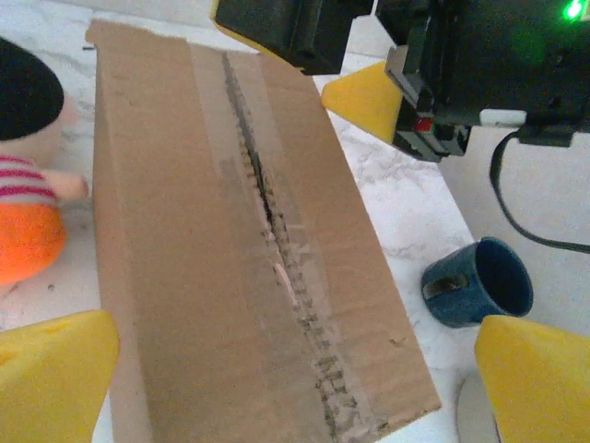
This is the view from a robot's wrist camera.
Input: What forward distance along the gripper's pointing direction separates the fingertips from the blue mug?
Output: Around 0.267 m
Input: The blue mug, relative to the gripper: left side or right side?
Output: Right
